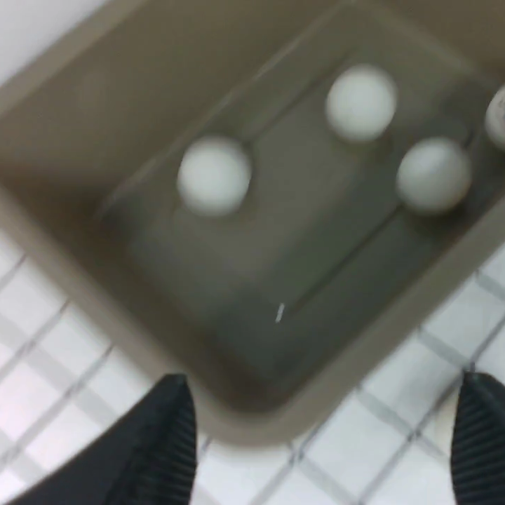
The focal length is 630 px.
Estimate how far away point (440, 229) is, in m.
0.359
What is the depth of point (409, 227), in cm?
36.1
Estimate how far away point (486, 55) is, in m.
0.357
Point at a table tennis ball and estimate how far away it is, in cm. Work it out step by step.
Position in the image: (360, 104)
Edge pixels: (330, 88), (392, 119)
Size in the image = sqrt((392 - 330)^2 + (119 - 88)^2) = 69 px
Physical size: about 3.9 cm
Depth = focal length * physical size / size in the image = 630 * 3.9 / 69 = 35.6 cm
